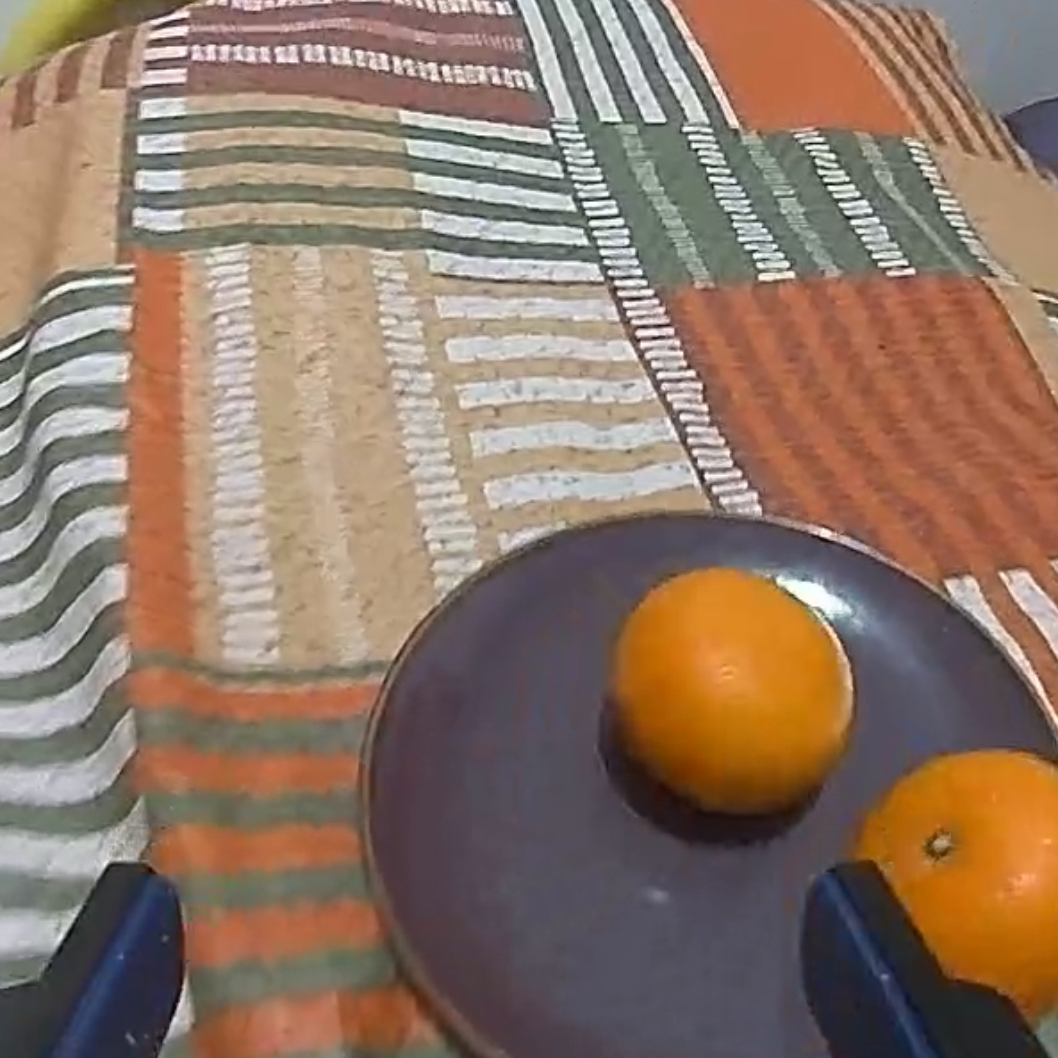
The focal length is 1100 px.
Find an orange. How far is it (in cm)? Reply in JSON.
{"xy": [727, 675], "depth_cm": 25.6}
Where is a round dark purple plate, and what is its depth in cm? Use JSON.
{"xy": [607, 941], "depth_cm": 25.5}
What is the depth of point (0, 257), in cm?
40.7
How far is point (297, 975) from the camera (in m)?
0.237
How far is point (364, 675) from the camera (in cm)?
30.9
